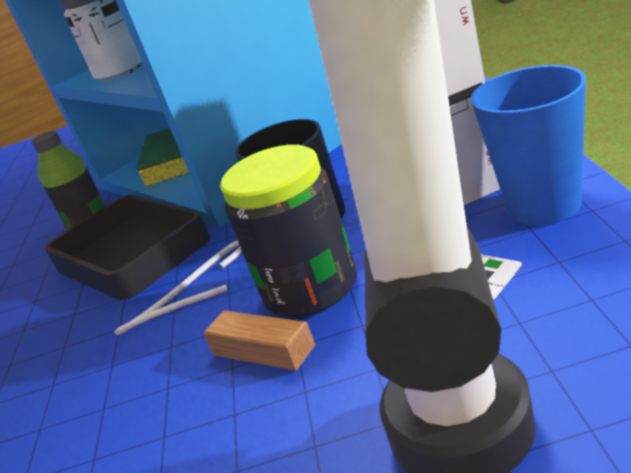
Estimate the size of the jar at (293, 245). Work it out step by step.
Actual size ~ 14.1 cm
Endpoints: (262, 151), (316, 313)
Size in the image = sqrt((316 - 262)**2 + (313 - 151)**2) = 171 px
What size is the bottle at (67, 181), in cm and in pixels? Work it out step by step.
Actual size ~ 10.6 cm
Endpoints: (42, 134), (86, 217)
Size in the image = sqrt((86 - 42)**2 + (217 - 134)**2) = 94 px
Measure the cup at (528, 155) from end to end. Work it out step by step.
Actual size ~ 13.4 cm
Endpoints: (528, 67), (528, 224)
Size in the image = 224 - 67 = 157 px
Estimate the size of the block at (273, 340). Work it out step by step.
Actual size ~ 8.8 cm
Endpoints: (207, 328), (312, 348)
Size in the image = sqrt((312 - 207)**2 + (348 - 328)**2) = 107 px
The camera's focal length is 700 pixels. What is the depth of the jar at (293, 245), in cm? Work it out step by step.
Depth = focal length * actual size / size in the image = 700 * 14.1 / 171 = 57.7 cm
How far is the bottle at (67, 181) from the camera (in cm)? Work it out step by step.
Depth = focal length * actual size / size in the image = 700 * 10.6 / 94 = 78.9 cm
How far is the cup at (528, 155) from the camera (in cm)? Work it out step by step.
Depth = focal length * actual size / size in the image = 700 * 13.4 / 157 = 59.7 cm
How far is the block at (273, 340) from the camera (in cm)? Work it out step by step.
Depth = focal length * actual size / size in the image = 700 * 8.8 / 107 = 57.6 cm
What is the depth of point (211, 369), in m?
0.559
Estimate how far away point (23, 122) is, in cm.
302.2
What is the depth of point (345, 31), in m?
0.286
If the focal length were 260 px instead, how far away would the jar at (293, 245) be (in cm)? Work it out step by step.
Depth = focal length * actual size / size in the image = 260 * 14.1 / 171 = 21.4 cm
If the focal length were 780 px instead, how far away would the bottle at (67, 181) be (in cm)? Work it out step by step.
Depth = focal length * actual size / size in the image = 780 * 10.6 / 94 = 88.0 cm
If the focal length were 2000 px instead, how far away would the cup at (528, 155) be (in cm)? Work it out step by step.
Depth = focal length * actual size / size in the image = 2000 * 13.4 / 157 = 170.7 cm
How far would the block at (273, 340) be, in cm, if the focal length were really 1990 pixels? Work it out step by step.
Depth = focal length * actual size / size in the image = 1990 * 8.8 / 107 = 163.7 cm
